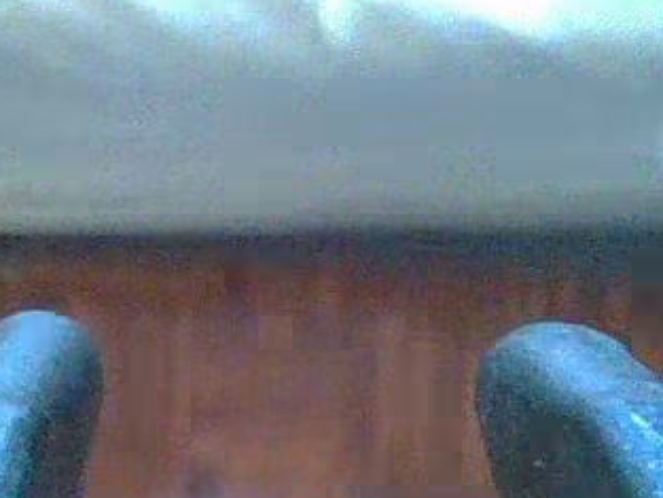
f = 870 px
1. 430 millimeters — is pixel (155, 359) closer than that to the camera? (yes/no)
No.
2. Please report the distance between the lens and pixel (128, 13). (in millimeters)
Approx. 303 millimeters.
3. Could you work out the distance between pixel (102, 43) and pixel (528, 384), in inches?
Approx. 10.0 inches.
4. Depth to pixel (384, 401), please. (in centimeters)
Approx. 70.6 centimeters.
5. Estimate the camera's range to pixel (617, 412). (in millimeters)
Approx. 78 millimeters.
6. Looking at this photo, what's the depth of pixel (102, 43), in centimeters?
Approx. 30.7 centimeters.
